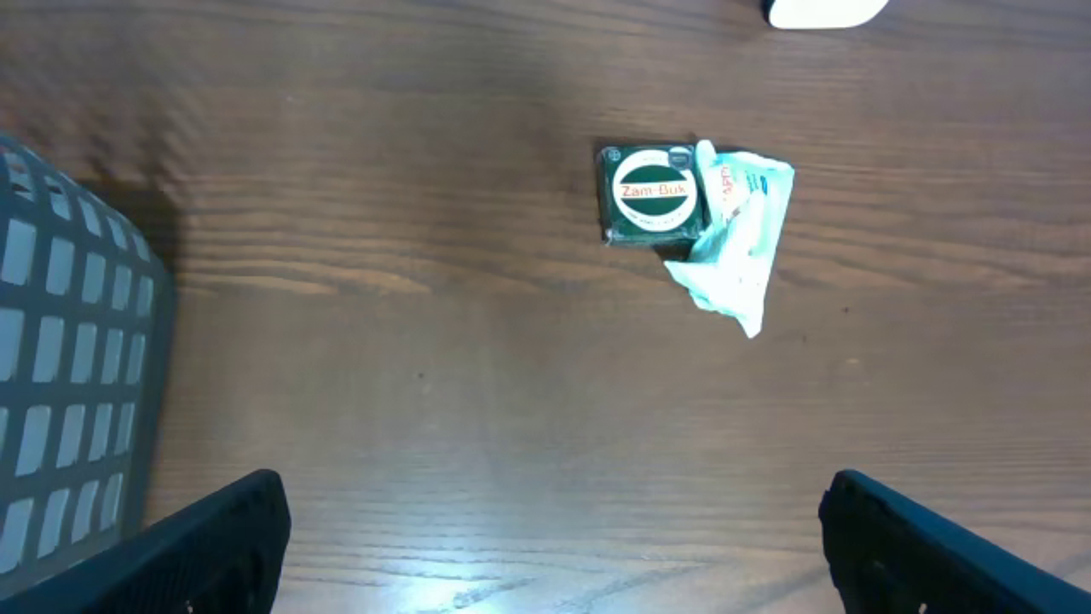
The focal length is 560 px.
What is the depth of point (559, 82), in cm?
39.6
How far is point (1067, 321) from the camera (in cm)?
40.3
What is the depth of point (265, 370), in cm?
34.5
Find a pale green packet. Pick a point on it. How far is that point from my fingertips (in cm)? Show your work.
Where the fingertips would meet: pixel (544, 504), depth: about 9.5 cm
Pale green packet: pixel (725, 273), depth: about 34.6 cm
Ahead = object depth - fingertip depth = 34.6 - 9.5 = 25.1 cm
Right of the fingertips: about 11.0 cm
Down from the fingertips: about -5.5 cm
Distance = sqrt(ahead^2 + right^2 + down^2) = sqrt(25.1^2 + 11.0^2 + (-5.5)^2) = 28.0 cm
